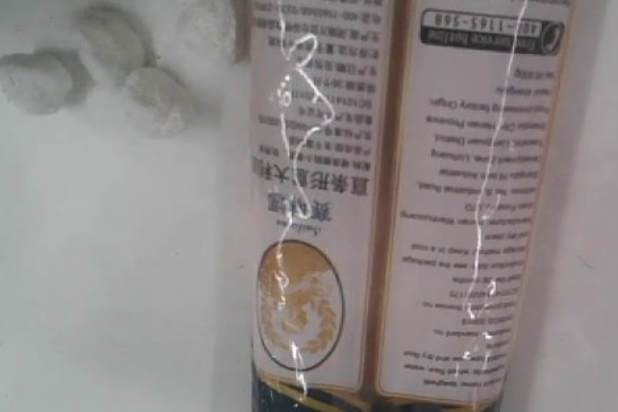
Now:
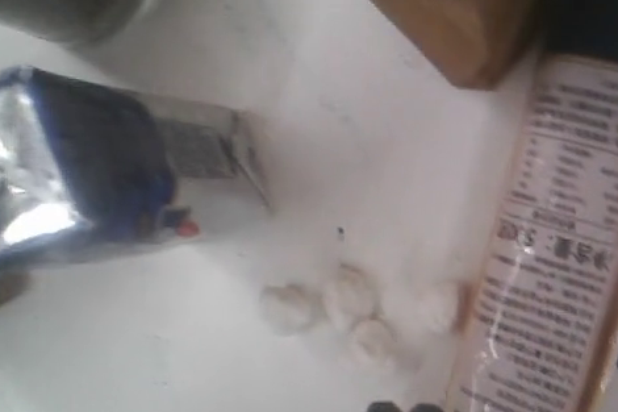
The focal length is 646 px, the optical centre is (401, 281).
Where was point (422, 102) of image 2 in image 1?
out of view
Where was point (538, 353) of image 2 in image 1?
[330, 48]
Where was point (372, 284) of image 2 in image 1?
[132, 22]
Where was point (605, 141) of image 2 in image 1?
out of view
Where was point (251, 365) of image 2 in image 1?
[30, 161]
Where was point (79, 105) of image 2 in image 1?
out of view
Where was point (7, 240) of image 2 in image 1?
out of view
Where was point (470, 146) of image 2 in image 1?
out of view
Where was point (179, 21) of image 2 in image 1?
out of view
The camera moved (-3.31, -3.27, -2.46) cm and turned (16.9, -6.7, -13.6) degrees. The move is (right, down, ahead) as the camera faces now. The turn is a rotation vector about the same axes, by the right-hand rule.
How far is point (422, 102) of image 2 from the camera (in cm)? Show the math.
In image 1: out of view, so can't triangulate
Estimated depth ~ 24.0 cm
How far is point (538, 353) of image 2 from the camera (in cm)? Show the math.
In image 1: (330, 48)
Lens distortion: small
With the camera's turn undone = (330, 48) rotated by (-16.9, 6.7, 13.6) degrees = (439, 246)
Disparity in y = 246 - 353 = -107 px
Pixels from centre = 246 - 281 = -35 px
Depth = (focal length * move down - pixels from centre * move ahead) / disparity = (646 * (-3.27) - (-35) * (-2.46)) / (-107) = (-2112.42 - 86.1) / (-107) = -2198.52 / (-107) = 20.5 cm
